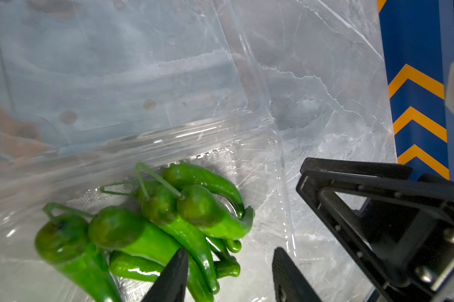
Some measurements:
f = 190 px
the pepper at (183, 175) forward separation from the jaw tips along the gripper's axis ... 5.8 cm
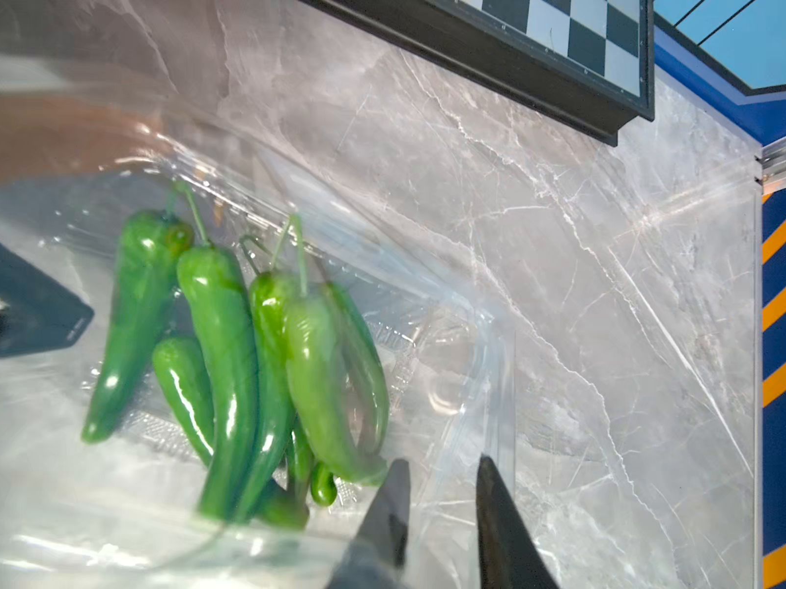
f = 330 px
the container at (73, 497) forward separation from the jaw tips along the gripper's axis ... 2.7 cm
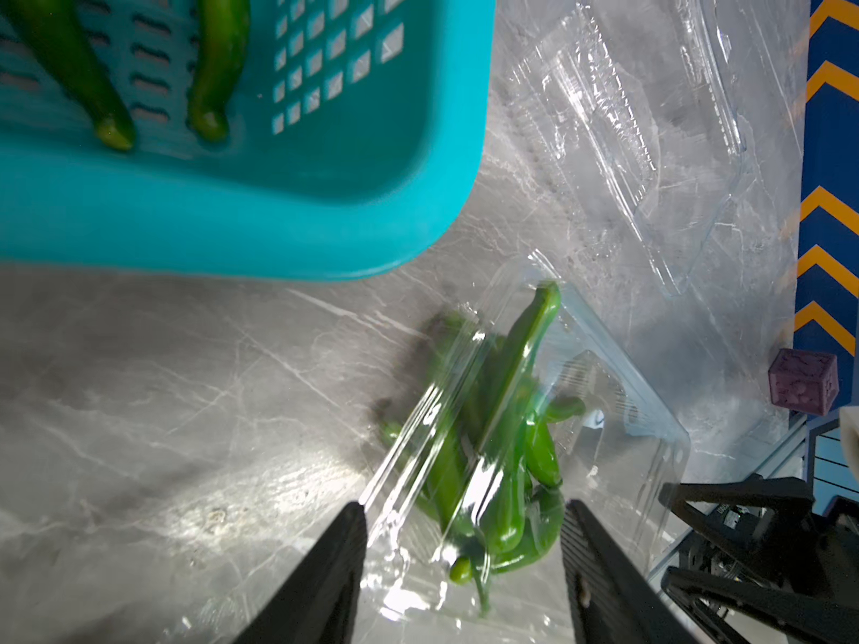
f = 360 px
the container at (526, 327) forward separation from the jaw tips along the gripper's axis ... 7.3 cm
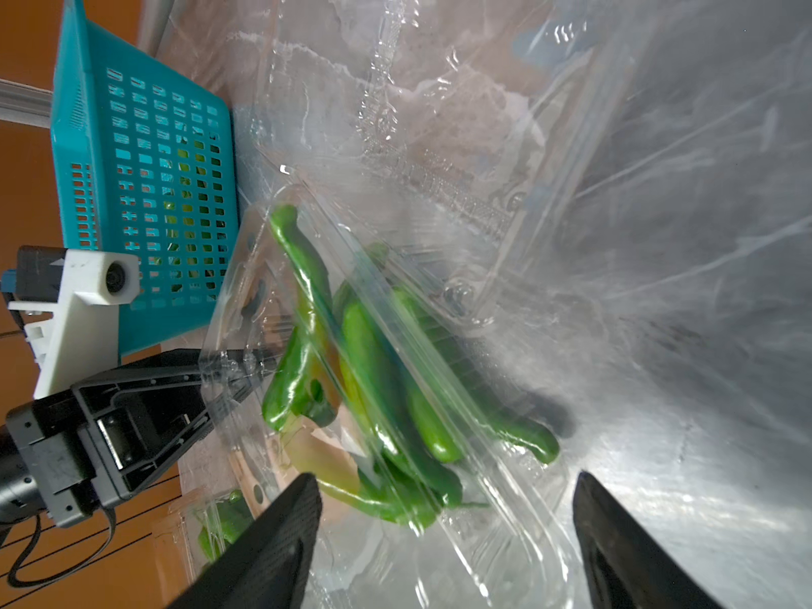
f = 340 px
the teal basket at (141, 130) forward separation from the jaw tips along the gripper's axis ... 22.3 cm
